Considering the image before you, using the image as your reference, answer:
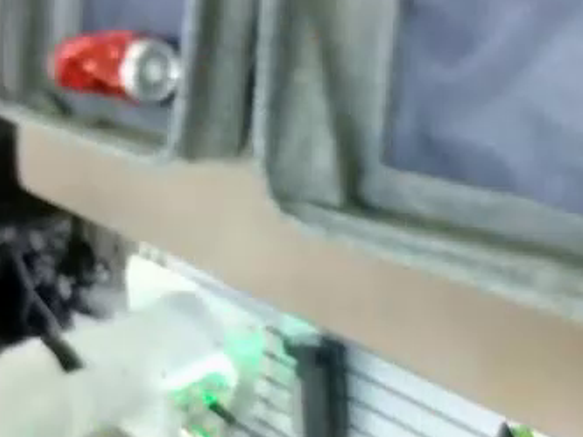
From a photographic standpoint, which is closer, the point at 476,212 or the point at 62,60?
the point at 476,212

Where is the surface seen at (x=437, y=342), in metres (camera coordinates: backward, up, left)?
(-0.391, -0.076, -0.092)

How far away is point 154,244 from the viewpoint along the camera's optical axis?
564mm

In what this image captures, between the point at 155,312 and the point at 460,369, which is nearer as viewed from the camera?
the point at 460,369

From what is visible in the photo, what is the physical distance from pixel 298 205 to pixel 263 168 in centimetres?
2.8

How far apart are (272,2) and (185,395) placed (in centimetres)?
48.6

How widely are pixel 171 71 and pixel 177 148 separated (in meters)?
0.111

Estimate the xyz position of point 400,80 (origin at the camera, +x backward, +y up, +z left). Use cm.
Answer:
(-37.3, 8.2, -6.4)

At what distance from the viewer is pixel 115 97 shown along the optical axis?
555mm

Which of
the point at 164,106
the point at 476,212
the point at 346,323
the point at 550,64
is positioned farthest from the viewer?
the point at 164,106

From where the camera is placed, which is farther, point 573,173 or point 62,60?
point 62,60

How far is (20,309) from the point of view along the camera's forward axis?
2.664 metres

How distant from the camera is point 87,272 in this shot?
2388mm

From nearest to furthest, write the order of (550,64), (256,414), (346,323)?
(550,64)
(346,323)
(256,414)

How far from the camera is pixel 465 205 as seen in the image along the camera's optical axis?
0.358m

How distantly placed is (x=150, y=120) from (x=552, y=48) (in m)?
0.324

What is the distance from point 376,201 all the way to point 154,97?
0.670ft

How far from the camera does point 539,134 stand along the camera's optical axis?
0.326 m

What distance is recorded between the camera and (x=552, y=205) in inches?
12.87

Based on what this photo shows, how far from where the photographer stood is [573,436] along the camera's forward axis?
336 millimetres

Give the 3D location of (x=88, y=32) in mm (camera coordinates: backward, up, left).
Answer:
(-577, 180, 190)

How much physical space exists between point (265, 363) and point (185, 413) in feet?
0.356

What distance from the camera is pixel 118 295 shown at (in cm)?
223.8
